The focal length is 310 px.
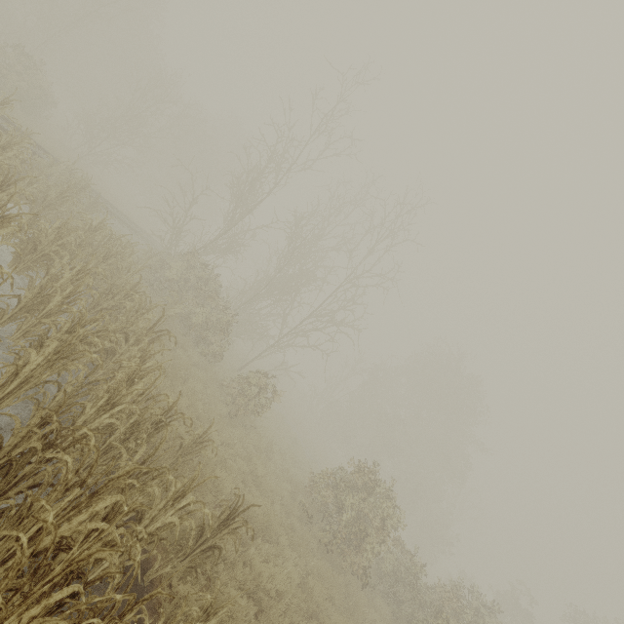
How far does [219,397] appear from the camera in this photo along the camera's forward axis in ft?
41.3

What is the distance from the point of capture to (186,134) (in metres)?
24.5

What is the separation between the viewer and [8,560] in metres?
2.83

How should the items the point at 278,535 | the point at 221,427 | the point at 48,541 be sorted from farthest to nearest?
the point at 221,427 → the point at 278,535 → the point at 48,541

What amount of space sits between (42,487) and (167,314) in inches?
351

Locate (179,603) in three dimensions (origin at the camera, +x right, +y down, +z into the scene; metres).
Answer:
(-1.98, 4.36, 4.67)

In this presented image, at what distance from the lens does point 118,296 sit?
8000mm

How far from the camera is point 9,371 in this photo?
13.6 ft

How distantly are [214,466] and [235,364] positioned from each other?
39.8 feet

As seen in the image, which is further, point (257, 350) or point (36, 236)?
point (257, 350)

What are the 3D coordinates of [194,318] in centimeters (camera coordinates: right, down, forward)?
(-515, 28, 1366)

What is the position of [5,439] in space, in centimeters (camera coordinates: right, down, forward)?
(-429, 178, 437)

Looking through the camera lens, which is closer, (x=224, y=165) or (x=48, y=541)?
(x=48, y=541)

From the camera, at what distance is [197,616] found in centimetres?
366

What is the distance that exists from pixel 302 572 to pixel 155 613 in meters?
5.50

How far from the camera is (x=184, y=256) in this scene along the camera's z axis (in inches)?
604

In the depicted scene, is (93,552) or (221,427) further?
(221,427)

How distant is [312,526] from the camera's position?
39.2ft

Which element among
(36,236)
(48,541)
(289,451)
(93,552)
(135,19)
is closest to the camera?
(93,552)

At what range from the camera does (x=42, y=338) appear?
4965mm

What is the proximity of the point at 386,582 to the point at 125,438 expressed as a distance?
13.9m
